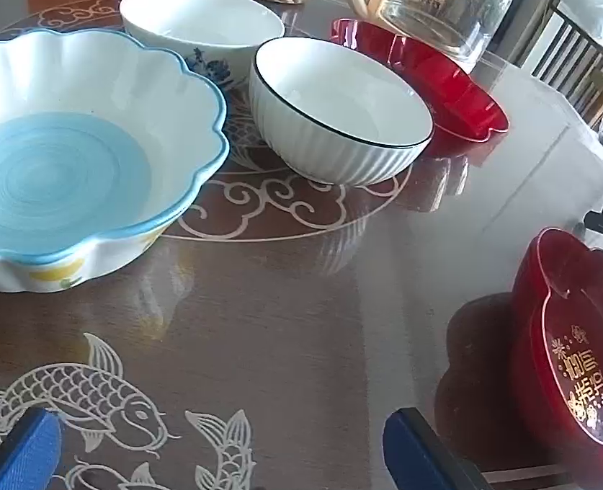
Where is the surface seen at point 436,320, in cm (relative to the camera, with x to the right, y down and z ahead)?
(7.8, 4.1, 24.1)

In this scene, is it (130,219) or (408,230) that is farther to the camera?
(408,230)

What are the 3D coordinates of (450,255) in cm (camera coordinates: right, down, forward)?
(9.9, 0.5, 28.1)

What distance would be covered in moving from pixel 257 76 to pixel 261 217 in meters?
0.08

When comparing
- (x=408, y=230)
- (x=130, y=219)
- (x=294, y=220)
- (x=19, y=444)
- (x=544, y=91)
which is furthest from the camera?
(x=544, y=91)

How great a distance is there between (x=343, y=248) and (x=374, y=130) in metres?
0.09

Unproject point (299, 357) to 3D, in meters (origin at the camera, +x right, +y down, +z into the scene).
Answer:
(0.000, 0.050, 0.197)

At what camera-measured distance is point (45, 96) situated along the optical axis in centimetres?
22.4

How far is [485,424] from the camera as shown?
21.0 centimetres

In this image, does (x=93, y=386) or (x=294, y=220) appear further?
(x=294, y=220)

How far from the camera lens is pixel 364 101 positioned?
0.29 meters

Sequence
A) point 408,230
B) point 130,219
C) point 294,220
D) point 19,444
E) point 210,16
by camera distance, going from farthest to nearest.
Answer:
point 210,16 → point 408,230 → point 294,220 → point 130,219 → point 19,444

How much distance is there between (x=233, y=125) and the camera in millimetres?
287

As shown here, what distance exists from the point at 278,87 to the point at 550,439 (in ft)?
0.83

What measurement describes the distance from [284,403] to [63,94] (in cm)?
21.4

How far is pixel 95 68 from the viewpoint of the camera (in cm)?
22.9

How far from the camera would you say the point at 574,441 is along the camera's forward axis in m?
0.18

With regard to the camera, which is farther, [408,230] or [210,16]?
[210,16]

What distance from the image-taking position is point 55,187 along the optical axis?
197mm

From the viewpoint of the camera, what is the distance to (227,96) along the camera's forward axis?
0.29 meters

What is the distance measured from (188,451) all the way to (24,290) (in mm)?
95

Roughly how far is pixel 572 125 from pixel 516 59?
2.02 m

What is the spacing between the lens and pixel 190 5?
0.30 m
